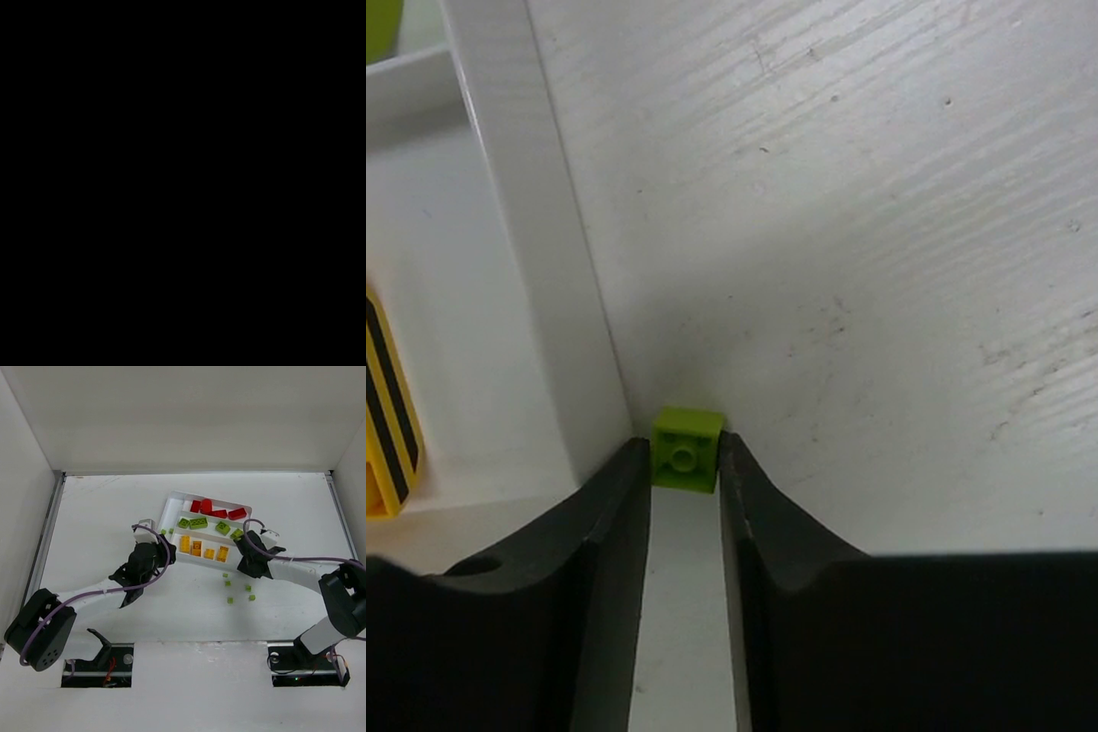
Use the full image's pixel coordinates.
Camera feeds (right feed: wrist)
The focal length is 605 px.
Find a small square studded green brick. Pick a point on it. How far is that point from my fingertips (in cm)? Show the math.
Where the fingertips would meet: at (684, 448), depth: about 14.9 cm
Small square studded green brick: at (685, 446), depth: about 14.3 cm
Forward = object depth - fingertip depth = 14.3 - 14.9 = -0.6 cm
Right of the fingertips: about 0.0 cm
Down from the fingertips: about -0.1 cm
Straight-line distance = sqrt(forward^2 + right^2 + down^2) = sqrt((-0.6)^2 + 0.0^2 + (-0.1)^2) = 0.6 cm
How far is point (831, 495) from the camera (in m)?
0.152
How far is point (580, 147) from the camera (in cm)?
13.5
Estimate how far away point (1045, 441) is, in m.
0.140
